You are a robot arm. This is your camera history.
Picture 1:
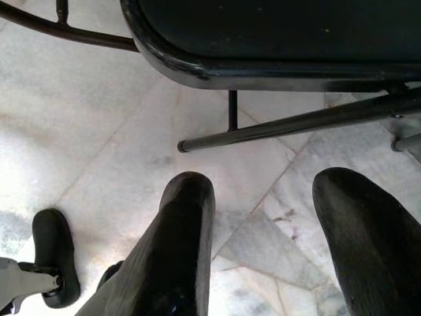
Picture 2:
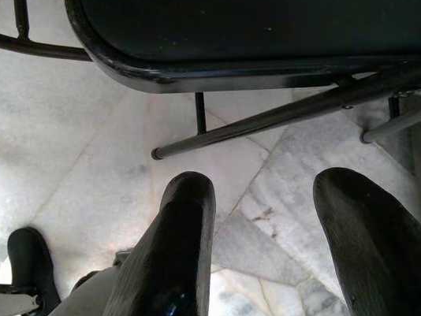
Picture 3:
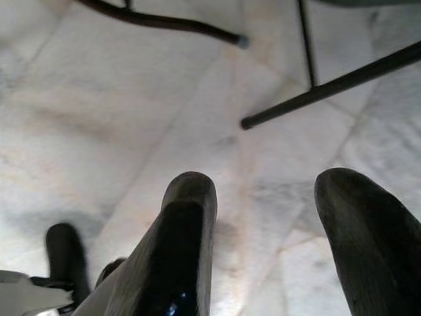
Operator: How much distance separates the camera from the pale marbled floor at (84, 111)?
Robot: 63.8 cm
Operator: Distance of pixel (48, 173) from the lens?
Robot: 64.4 cm
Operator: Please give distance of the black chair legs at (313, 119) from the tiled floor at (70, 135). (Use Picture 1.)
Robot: 50.2 cm
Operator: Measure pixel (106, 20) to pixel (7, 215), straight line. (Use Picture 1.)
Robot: 44.2 cm
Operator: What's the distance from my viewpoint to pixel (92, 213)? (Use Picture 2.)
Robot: 64.5 cm
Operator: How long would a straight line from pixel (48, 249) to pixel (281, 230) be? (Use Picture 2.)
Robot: 47.3 cm
